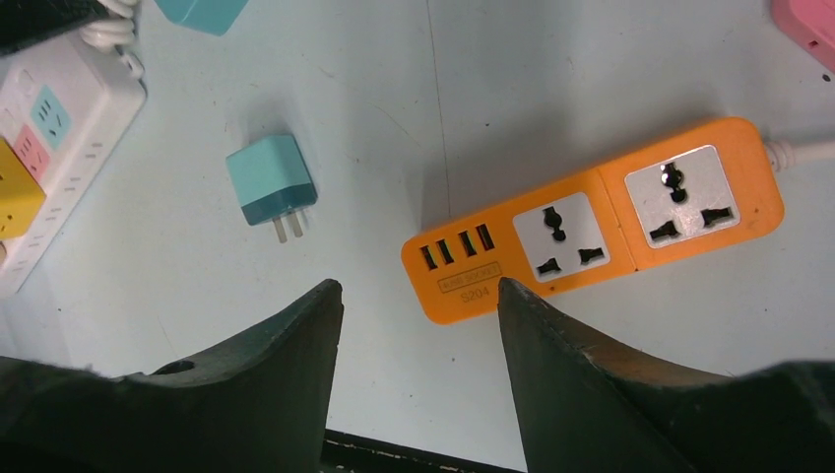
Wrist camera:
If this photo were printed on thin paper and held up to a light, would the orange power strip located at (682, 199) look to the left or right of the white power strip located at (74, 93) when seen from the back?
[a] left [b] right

a

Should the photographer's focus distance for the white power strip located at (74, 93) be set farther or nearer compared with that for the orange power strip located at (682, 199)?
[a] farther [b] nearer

a

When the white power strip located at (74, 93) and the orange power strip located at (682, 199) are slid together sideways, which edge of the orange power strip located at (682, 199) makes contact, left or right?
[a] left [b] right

a

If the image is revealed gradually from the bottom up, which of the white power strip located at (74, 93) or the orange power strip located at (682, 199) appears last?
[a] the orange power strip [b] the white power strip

b

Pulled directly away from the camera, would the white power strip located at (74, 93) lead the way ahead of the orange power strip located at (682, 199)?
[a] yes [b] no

a

